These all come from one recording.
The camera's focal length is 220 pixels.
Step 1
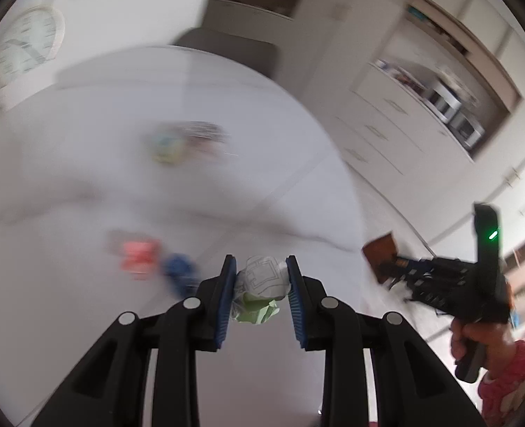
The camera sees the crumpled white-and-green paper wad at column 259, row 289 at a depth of 9.7 centimetres.
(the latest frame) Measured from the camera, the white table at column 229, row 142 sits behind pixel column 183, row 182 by 8.2 centimetres.
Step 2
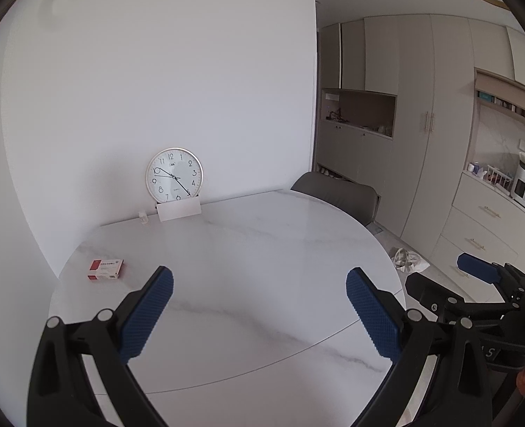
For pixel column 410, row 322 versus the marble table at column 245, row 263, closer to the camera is pixel column 410, row 322.
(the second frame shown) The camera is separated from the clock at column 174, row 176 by 86.6 centimetres.
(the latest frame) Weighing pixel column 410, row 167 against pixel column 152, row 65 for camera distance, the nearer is pixel column 152, row 65.
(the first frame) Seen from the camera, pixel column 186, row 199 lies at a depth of 29.2 centimetres.
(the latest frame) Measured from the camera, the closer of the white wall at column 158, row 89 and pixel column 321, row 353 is pixel column 321, row 353.
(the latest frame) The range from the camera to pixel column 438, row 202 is 140.8 centimetres.
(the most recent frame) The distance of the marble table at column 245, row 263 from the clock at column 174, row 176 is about 49.7 centimetres.
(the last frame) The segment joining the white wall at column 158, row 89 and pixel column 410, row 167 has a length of 203.7 centimetres.
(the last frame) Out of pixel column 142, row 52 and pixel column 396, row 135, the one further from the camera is pixel column 396, row 135.
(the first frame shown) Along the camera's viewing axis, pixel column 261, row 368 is 20.6 centimetres out.
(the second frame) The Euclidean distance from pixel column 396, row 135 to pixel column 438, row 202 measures 75.0 centimetres.
